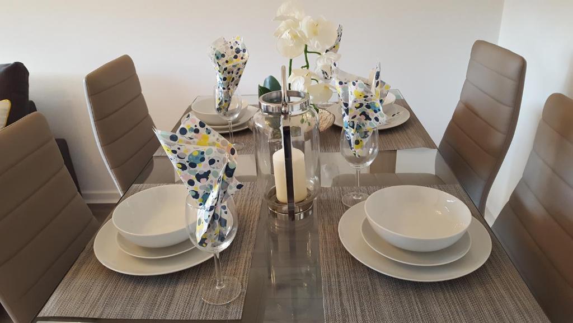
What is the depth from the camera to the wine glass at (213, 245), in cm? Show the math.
Edge pixels: (225, 197), (230, 302)
Physical span parallel to the image plane ≈ 18.4 cm
Span in the image = √((230 − 225)² + (302 − 197)²) = 105 px
Focal length ≈ 460 px
Distance = focal length × physical span / span in the image = 460 × 18.4 / 105 = 80.6 cm
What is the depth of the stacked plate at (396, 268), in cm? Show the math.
Edge pixels: (337, 225), (492, 244)
Physical span parallel to the image plane ≈ 32.6 cm
Span in the image = √((492 − 337)² + (244 − 225)²) = 156 px
Distance = focal length × physical span / span in the image = 460 × 32.6 / 156 = 96.1 cm
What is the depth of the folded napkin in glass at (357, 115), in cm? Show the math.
Edge pixels: (336, 66), (355, 156)
Physical span parallel to the image plane ≈ 21.5 cm
Span in the image = √((355 − 336)² + (156 − 66)²) = 92 px
Distance = focal length × physical span / span in the image = 460 × 21.5 / 92 = 107.5 cm
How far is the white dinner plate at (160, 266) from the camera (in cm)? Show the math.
Edge pixels: (101, 226), (205, 261)
Physical span parallel to the image plane ≈ 22.5 cm
Span in the image = √((205 − 101)² + (261 − 226)²) = 110 px
Distance = focal length × physical span / span in the image = 460 × 22.5 / 110 = 94.1 cm
